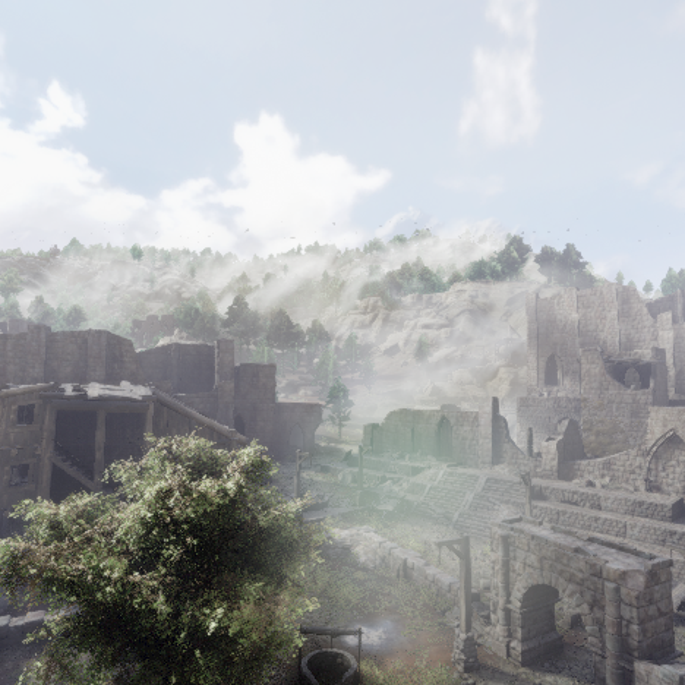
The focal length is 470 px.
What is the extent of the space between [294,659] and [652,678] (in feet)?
38.3

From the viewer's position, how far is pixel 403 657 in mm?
18015

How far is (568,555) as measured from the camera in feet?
54.5

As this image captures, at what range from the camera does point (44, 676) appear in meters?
9.76

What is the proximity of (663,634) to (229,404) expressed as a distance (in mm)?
31791

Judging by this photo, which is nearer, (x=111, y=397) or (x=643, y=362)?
(x=111, y=397)

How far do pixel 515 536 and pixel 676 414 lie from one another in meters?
20.2

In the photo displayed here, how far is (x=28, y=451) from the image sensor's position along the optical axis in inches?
898

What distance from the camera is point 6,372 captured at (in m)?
36.1

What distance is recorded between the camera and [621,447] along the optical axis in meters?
42.7

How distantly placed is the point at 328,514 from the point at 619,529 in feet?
61.3

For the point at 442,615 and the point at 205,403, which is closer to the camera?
the point at 442,615

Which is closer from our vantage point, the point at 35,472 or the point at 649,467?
the point at 35,472

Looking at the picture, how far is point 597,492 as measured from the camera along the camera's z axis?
32.0 m

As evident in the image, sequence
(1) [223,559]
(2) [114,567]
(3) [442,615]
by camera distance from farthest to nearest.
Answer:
(3) [442,615], (1) [223,559], (2) [114,567]

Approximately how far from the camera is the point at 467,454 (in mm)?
42576

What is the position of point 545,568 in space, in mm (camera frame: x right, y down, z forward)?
(7600, 8512, 17406)

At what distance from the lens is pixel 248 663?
873cm

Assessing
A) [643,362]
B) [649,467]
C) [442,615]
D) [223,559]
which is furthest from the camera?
[643,362]

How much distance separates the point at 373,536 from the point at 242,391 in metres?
28.7

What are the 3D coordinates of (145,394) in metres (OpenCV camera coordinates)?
(-10.54, 2.86, 25.22)

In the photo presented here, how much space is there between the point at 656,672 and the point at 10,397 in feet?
90.9

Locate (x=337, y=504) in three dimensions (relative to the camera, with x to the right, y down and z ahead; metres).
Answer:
(-0.38, 13.06, 37.46)
